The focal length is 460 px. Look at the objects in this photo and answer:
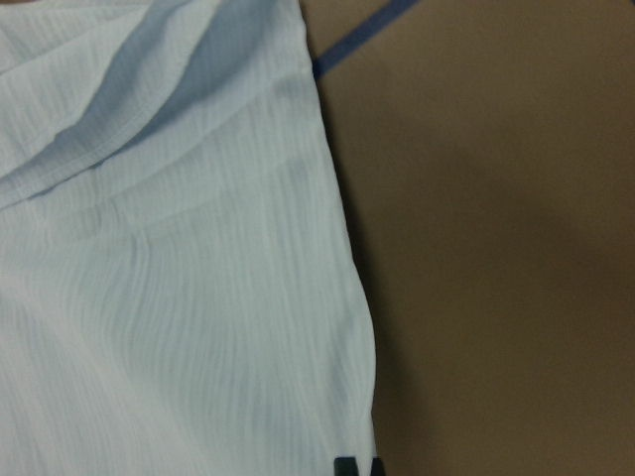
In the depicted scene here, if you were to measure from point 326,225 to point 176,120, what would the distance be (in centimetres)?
10.6

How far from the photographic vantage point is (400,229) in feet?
0.782

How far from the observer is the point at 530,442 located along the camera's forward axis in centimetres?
23.0

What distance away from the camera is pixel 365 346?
0.236 meters

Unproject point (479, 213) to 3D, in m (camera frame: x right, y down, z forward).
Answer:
(0.080, -0.011, 0.230)

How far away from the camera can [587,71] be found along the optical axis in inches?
8.47

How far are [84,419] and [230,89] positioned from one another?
0.226 m

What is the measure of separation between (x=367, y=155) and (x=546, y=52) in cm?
9.7

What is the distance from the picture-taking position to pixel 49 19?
0.275 metres

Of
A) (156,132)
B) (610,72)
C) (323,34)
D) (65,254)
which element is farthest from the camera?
(65,254)

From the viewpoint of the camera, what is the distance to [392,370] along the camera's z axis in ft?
0.797

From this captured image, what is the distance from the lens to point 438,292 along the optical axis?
236 millimetres

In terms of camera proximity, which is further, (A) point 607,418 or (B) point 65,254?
(B) point 65,254

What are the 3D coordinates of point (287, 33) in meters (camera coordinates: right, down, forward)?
(-0.017, -0.109, 0.246)

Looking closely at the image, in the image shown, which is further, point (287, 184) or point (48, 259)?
point (48, 259)

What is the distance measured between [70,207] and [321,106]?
16.6 centimetres

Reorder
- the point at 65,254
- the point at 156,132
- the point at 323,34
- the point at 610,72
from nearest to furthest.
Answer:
the point at 610,72 → the point at 323,34 → the point at 156,132 → the point at 65,254

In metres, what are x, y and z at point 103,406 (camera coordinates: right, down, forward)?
(-0.135, 0.107, 0.288)

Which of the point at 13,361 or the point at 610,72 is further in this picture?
the point at 13,361

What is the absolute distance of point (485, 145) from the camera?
0.227m

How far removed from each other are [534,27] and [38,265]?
310 mm

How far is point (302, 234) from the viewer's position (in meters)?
0.247

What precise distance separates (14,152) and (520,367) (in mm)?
318
